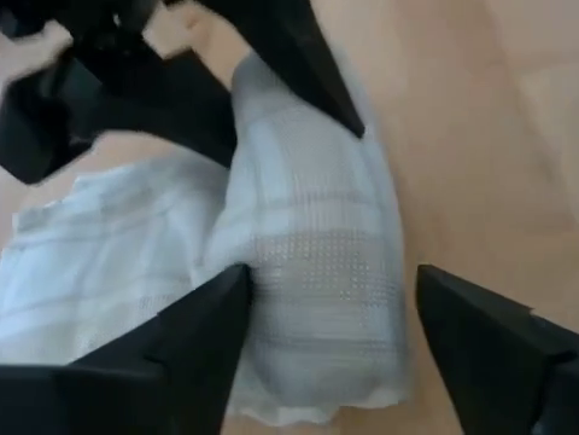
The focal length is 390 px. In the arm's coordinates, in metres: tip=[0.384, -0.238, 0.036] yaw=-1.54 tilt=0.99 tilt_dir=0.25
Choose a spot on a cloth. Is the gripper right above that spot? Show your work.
Cloth: at (169, 218)
Where the gripper would land: (331, 290)
Gap right in the image: about -0.100 m
Gap up in the image: about 0.078 m
Image right, in the arm's axes = (cos(yaw), sin(yaw)) = (cos(-1.54), sin(-1.54)) = (0.031, -1.000)
Image up, in the arm's axes = (-sin(yaw), cos(yaw)) = (1.000, 0.031)
Move = gap right * image right + gap up * image up = -0.100 * (0.031, -1.000) + 0.078 * (1.000, 0.031) = (0.075, 0.102) m
New position = tip + move = (0.384, -0.238) + (0.075, 0.102) = (0.459, -0.136) m
Length of the move = sqrt(0.075^2 + 0.102^2) = 0.127 m
Lined up (within 0.02 m)? 0.127 >= 0.02, so no
